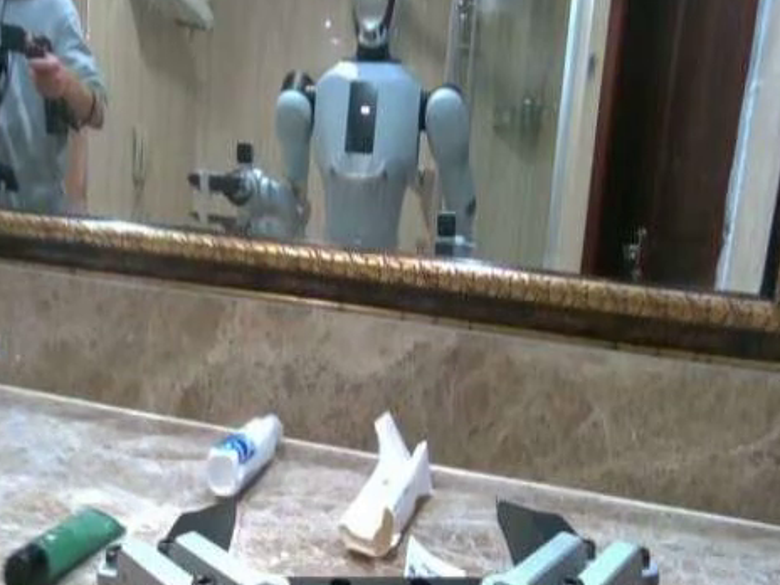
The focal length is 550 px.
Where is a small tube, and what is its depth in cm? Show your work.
Location: (242, 454)
Edge pixels: (228, 438), (260, 470)
Span in the image = sqrt((260 - 228)^2 + (470 - 438)^2) = 45 px
Physical span ≈ 4.4 cm
Depth = focal length * physical span / span in the image = 550 * 4.4 / 45 = 53.8 cm
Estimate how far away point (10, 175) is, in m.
1.400
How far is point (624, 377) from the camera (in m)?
0.580
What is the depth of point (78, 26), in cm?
144.7
